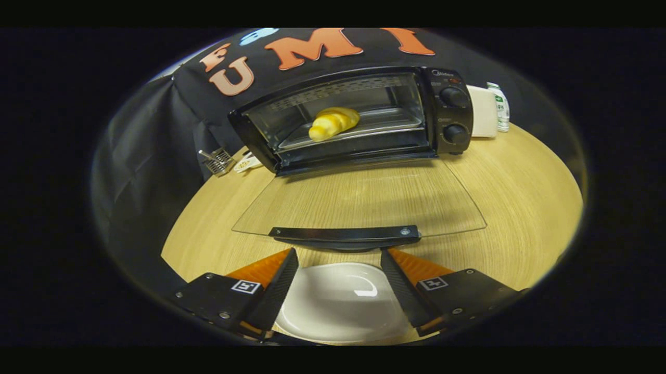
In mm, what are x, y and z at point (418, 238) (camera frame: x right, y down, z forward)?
(74, 47, 141)

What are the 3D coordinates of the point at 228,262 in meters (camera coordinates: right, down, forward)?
(-0.186, 0.134, 0.226)

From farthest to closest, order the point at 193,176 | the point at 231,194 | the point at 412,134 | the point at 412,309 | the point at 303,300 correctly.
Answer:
the point at 193,176, the point at 231,194, the point at 412,134, the point at 303,300, the point at 412,309

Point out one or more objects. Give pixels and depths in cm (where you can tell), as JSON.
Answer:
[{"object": "knobs", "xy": [455, 133], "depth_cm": 18.5}, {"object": "oven", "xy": [359, 117], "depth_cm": 29.0}, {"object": "counter", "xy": [520, 208]}, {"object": "bread", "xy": [333, 122], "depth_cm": 24.6}, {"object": "white plate", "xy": [341, 304], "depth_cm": 13.1}]

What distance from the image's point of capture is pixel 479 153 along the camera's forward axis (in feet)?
0.78

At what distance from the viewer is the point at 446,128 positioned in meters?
0.19

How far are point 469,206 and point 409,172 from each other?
0.12 m

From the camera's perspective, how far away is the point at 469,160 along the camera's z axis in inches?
9.28

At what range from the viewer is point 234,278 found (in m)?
0.08

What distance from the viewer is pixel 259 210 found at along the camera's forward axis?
30.2 centimetres

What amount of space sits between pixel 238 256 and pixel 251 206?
129mm

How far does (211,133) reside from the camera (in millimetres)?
920

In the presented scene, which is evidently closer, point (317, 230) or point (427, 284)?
point (427, 284)

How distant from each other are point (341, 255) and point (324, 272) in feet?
0.10

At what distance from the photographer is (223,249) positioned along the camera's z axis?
0.25 metres

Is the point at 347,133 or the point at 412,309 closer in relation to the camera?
the point at 412,309

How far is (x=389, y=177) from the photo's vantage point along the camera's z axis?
267mm

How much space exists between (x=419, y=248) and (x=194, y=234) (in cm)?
50.8
